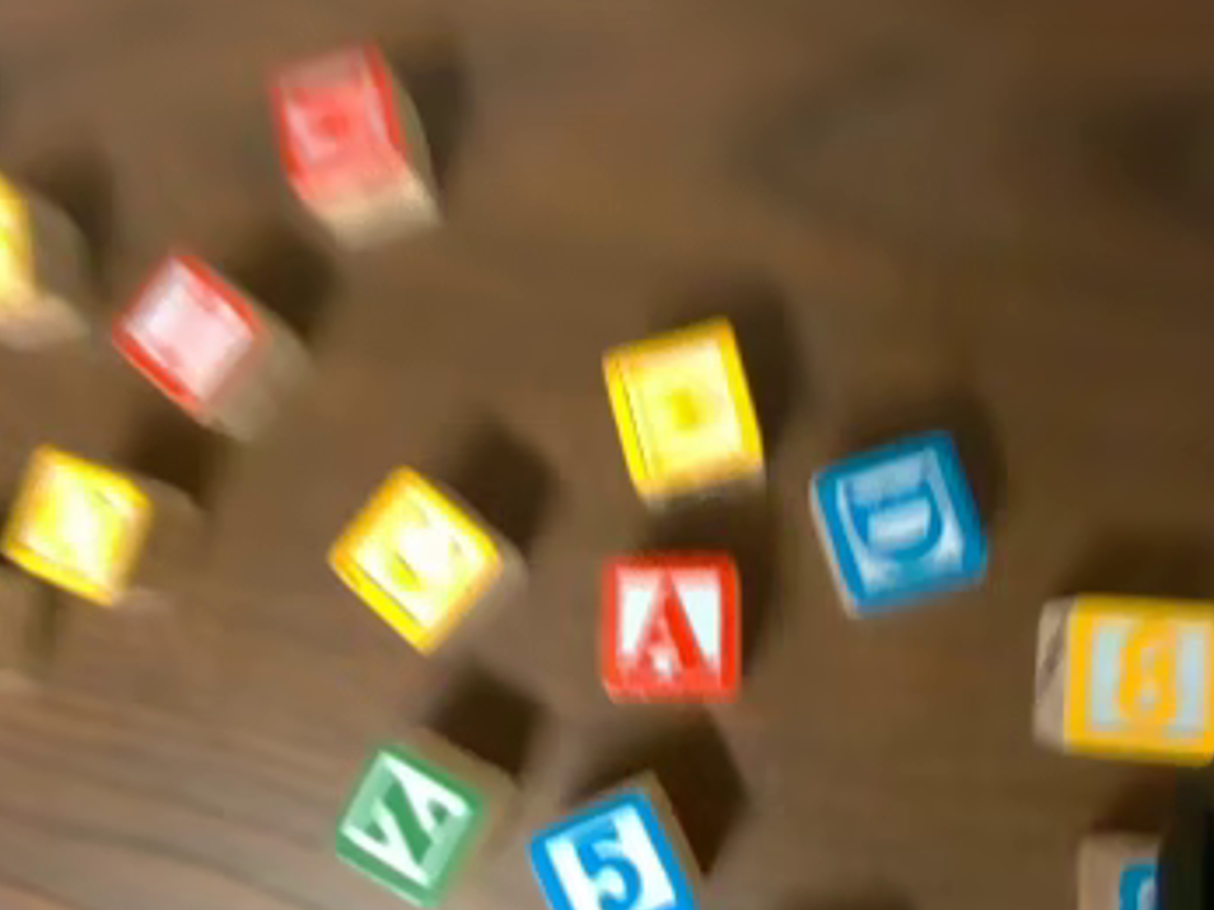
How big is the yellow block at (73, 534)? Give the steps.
True size ≈ 3.1 cm
Edges: (56, 582), (99, 467)
Size in the image = √((99 - 56)² + (582 - 467)²) = 123 px
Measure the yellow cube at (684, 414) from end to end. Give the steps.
True size ≈ 3.5 cm
Edges: (665, 336), (702, 485)
Size in the image = √((702 - 665)² + (485 - 336)²) = 154 px
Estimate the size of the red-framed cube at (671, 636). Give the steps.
True size ≈ 3.2 cm
Edges: (671, 554), (671, 698)
Size in the image = 698 - 554 = 144 px
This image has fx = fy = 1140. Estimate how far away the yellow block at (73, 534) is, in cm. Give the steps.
Depth = focal length × true size / size in the image = 1140 × 3.1 / 123 = 28.7 cm
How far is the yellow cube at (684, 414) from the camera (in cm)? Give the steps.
Depth = focal length × true size / size in the image = 1140 × 3.5 / 154 = 25.9 cm
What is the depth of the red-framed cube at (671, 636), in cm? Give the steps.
Depth = focal length × true size / size in the image = 1140 × 3.2 / 144 = 25.3 cm
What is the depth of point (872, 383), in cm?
27.9
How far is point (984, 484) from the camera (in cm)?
27.2
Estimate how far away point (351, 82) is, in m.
0.28
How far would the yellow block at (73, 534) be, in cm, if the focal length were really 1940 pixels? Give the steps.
Depth = focal length × true size / size in the image = 1940 × 3.1 / 123 = 48.9 cm
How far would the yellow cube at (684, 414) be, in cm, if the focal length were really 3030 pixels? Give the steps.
Depth = focal length × true size / size in the image = 3030 × 3.5 / 154 = 68.9 cm
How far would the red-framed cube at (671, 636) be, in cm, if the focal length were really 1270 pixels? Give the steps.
Depth = focal length × true size / size in the image = 1270 × 3.2 / 144 = 28.2 cm
